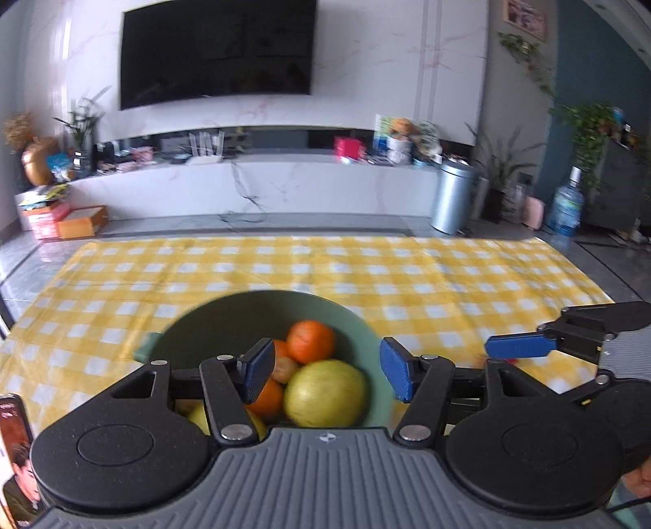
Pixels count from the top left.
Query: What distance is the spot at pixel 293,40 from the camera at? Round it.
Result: 1.3 metres
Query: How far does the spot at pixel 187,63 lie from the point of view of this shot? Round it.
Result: 1.3 metres
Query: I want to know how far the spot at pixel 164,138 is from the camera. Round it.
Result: 1.6 metres
